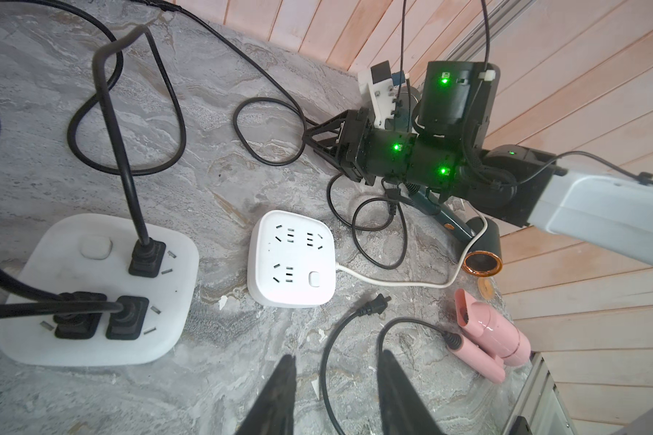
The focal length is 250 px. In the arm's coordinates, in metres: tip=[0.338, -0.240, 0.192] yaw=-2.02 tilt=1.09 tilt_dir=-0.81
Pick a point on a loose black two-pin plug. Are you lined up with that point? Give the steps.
Loose black two-pin plug: pixel (374, 304)
Where the gripper would land if lowered vertically: (227, 367)
Gap right in the image ≈ 0.164 m
Gap up in the image ≈ 0.067 m
Image right, in the arm's axes = (cos(yaw), sin(yaw)) = (cos(-2.02), sin(-2.02)) = (-0.434, -0.901)
Image up, in the arm's axes = (-sin(yaw), cos(yaw)) = (0.901, -0.434)
Move = gap right × image right + gap up × image up = 0.164 × (-0.434, -0.901) + 0.067 × (0.901, -0.434) = (-0.011, -0.177) m
New position = tip + move = (0.338, -0.240) + (-0.011, -0.177) = (0.327, -0.417) m
Distance to move = √((-0.011)² + (-0.177)²) = 0.177 m
Lined up (within 0.02 m)? 0.177 ≥ 0.02, so no
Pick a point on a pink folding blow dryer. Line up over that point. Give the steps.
Pink folding blow dryer: pixel (489, 343)
Where the gripper would land if lowered vertically: (227, 367)
Gap right in the image ≈ 0.407 m
Gap up in the image ≈ 0.033 m
Image right, in the arm's axes = (cos(yaw), sin(yaw)) = (cos(-2.02), sin(-2.02)) = (-0.434, -0.901)
Image up, in the arm's axes = (-sin(yaw), cos(yaw)) = (0.901, -0.434)
Move = gap right × image right + gap up × image up = 0.407 × (-0.434, -0.901) + 0.033 × (0.901, -0.434) = (-0.147, -0.381) m
New position = tip + move = (0.338, -0.240) + (-0.147, -0.381) = (0.191, -0.621) m
Distance to move = √((-0.147)² + (-0.381)²) = 0.408 m
Lined up to begin with (within 0.02 m)? 0.408 ≥ 0.02, so no
